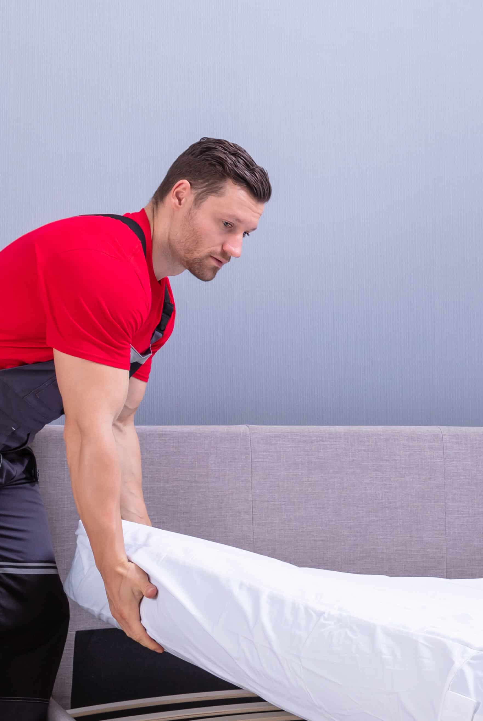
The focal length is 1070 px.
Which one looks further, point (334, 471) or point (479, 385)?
point (479, 385)

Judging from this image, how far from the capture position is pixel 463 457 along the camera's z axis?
243 centimetres

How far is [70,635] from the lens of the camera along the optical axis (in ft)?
6.60

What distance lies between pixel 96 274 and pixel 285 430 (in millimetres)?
804

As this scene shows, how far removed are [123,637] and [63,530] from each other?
0.82 feet

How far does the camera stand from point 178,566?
1447 mm

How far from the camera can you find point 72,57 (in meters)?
2.35

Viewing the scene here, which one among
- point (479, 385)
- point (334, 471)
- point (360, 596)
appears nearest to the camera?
point (360, 596)

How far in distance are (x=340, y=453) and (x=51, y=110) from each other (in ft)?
3.14

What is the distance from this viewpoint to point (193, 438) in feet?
7.07

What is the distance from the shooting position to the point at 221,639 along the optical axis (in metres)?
1.34

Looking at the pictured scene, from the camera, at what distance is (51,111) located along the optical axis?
7.61 feet

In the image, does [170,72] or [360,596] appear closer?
[360,596]

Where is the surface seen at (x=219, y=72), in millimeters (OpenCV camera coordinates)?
(-52, -655, 2500)

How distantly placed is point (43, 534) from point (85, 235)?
2.00 feet

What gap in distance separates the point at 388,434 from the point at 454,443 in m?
0.17

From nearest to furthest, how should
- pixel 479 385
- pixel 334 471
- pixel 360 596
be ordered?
pixel 360 596
pixel 334 471
pixel 479 385

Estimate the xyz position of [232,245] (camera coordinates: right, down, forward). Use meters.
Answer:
(-0.01, -0.19, 1.80)

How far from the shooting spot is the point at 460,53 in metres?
2.80

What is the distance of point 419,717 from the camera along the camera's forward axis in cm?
103

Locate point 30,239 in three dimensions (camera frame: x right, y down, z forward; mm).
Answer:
(-338, -193, 1726)

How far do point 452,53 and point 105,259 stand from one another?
60.4 inches

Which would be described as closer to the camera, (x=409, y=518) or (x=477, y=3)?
(x=409, y=518)
